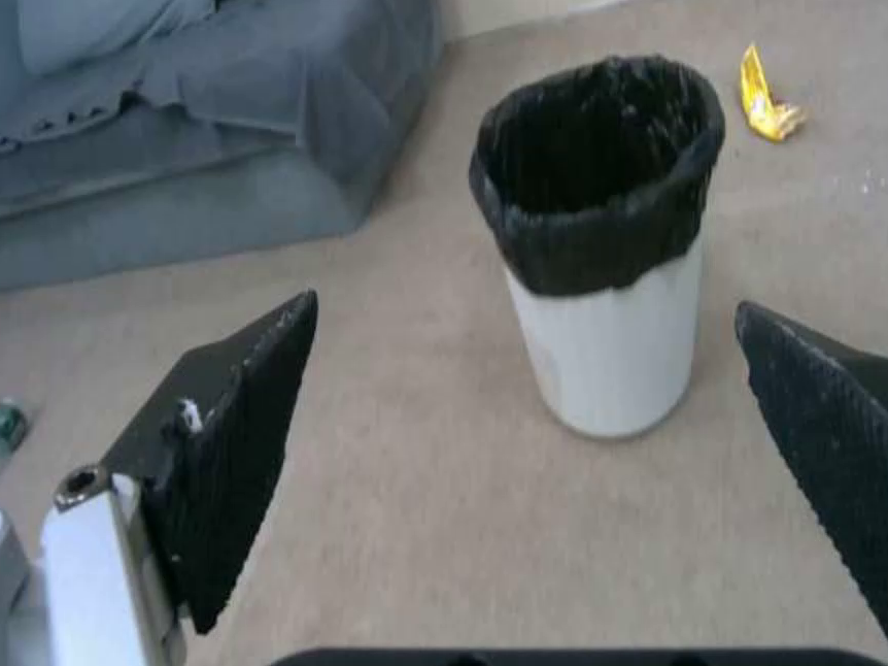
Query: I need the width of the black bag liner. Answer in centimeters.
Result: 20.8 cm
